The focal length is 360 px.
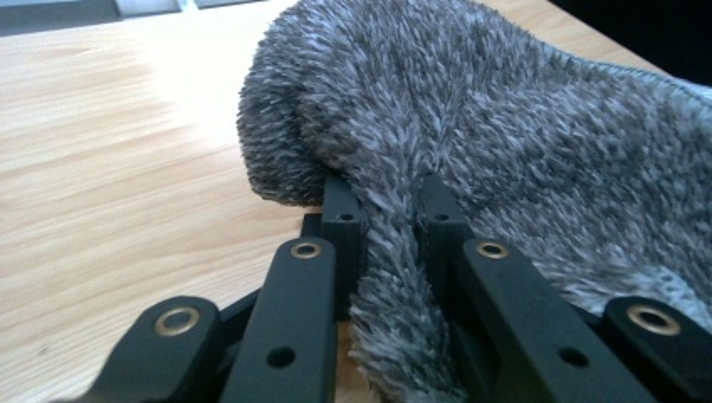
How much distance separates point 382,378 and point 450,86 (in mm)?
97

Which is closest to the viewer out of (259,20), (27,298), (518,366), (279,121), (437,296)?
(518,366)

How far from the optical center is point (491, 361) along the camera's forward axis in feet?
0.22

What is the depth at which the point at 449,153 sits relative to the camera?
0.12 meters

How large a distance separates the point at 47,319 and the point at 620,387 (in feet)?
0.77

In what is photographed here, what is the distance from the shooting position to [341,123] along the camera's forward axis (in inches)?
3.93

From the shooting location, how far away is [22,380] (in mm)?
165

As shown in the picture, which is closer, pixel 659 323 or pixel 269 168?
pixel 659 323

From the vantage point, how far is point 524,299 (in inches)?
2.42

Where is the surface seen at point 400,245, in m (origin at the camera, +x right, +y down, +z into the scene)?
(0.011, 0.011, 0.085)

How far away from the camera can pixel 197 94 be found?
11.64 inches

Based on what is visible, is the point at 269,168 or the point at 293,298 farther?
the point at 269,168

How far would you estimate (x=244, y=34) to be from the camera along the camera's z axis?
0.36 metres

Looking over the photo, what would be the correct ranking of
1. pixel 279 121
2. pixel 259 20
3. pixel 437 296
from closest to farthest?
1. pixel 437 296
2. pixel 279 121
3. pixel 259 20

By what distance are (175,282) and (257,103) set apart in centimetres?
13.2

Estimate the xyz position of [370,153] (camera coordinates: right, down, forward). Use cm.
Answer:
(0.4, -1.2, 9.5)

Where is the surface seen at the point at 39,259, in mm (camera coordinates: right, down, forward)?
(-173, 32, 198)

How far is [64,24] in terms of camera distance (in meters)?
1.30

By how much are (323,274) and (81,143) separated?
26.4cm

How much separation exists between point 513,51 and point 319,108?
83 mm

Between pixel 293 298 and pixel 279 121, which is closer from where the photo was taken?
pixel 293 298

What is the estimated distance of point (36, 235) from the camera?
0.677ft

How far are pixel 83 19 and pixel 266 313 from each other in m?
1.75
